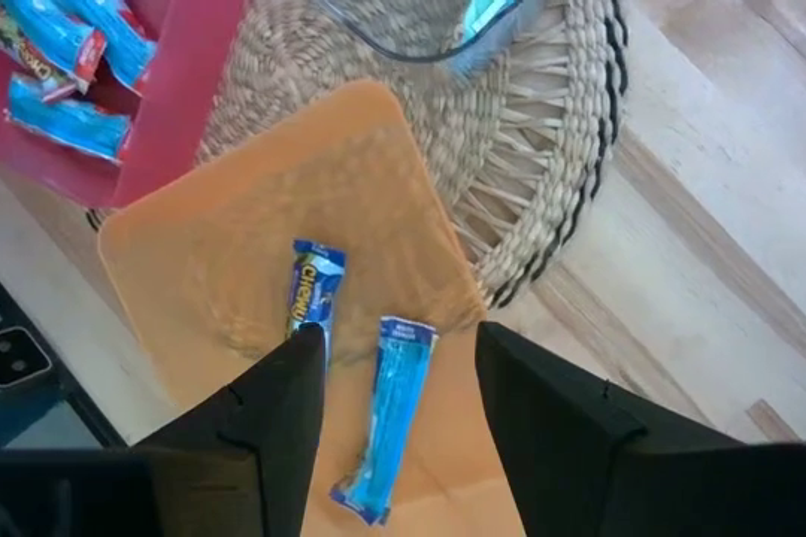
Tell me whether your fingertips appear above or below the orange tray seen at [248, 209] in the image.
below
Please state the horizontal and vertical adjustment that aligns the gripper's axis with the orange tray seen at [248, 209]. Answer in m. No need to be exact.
left by 0.09; down by 0.02
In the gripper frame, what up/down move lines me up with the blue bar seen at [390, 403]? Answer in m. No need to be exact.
down by 0.12
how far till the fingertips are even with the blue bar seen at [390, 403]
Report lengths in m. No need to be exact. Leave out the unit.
0.15
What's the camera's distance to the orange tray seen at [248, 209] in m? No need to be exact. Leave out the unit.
0.32
